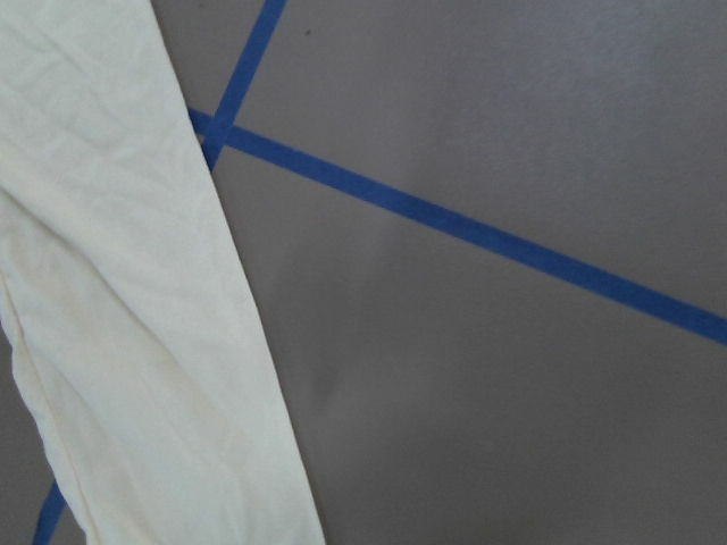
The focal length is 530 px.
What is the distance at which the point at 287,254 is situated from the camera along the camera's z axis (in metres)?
0.231

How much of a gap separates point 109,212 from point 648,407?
0.809ft

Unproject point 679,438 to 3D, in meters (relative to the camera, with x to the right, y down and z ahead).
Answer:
(0.124, 0.066, 0.206)

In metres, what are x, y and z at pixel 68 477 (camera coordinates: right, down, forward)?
(-0.134, 0.093, 0.236)

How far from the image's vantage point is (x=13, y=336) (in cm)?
24.5

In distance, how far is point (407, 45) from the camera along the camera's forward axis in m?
0.231

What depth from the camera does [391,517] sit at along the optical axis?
218 mm

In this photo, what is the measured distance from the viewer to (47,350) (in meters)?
0.242

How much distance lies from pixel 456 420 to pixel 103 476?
0.158 meters

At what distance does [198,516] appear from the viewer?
0.746 feet

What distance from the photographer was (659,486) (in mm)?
205

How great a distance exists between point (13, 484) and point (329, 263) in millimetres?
178

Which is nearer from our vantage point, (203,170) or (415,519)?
(415,519)

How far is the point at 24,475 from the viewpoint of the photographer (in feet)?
0.786

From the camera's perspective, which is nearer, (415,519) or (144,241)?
(415,519)

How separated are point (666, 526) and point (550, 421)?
0.058 meters

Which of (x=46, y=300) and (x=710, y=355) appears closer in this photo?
(x=710, y=355)

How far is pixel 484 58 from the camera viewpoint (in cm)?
22.7

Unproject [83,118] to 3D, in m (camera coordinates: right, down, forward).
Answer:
(-0.133, -0.072, 0.249)
